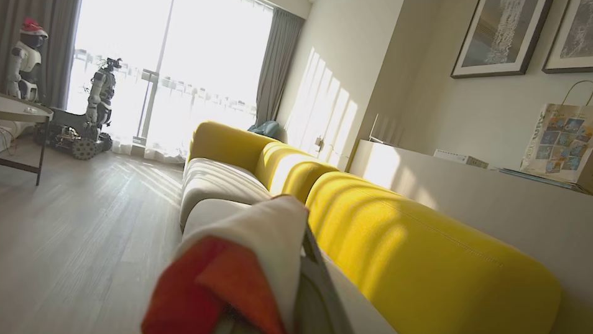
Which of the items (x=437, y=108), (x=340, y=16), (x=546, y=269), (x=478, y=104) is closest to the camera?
(x=546, y=269)

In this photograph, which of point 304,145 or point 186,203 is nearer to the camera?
point 186,203

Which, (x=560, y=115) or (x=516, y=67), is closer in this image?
(x=560, y=115)

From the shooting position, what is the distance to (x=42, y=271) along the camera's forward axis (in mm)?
1158

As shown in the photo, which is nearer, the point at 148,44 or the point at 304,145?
the point at 304,145

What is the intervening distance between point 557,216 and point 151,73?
3548 mm

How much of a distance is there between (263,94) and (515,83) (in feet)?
8.74

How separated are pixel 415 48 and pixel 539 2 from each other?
0.69m

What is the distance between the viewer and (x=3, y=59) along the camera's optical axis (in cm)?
256.9

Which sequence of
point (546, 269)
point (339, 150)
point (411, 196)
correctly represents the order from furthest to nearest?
point (339, 150), point (411, 196), point (546, 269)

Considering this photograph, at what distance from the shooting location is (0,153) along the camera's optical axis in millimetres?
2197

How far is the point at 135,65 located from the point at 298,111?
72.17 inches

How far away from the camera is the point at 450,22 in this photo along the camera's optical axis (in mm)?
1912

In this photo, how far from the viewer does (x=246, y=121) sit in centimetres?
372.6

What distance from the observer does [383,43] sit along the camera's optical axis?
200.4 cm

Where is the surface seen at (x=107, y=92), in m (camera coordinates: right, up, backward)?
(-1.738, 0.678, -2.750)

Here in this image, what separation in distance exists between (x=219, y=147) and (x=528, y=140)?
215.7 cm

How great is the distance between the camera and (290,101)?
3.42m

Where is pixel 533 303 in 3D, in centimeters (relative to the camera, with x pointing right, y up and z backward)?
(54.5, -31.5, -72.6)

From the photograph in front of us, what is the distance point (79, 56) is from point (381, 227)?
3.41 metres

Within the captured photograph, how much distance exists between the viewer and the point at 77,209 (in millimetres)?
1760

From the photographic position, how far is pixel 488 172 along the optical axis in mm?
1094

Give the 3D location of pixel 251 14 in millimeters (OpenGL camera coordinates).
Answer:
(-512, 1727, -3492)
